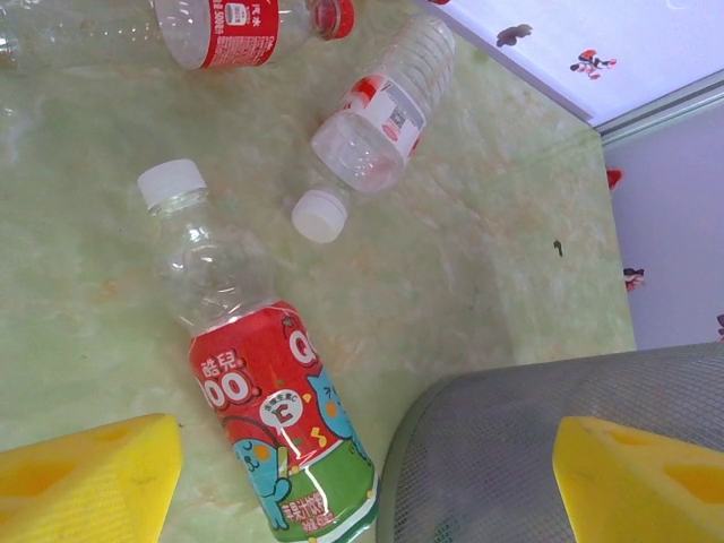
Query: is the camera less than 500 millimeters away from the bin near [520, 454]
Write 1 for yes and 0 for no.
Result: 1
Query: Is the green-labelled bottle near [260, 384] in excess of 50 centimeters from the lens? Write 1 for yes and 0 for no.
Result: 0
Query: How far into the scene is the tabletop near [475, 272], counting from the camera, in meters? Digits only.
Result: 0.426
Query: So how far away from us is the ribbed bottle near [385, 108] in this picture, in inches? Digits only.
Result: 11.7
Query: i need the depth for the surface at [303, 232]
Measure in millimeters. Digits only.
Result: 283
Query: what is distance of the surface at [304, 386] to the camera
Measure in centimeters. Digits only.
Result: 21.7
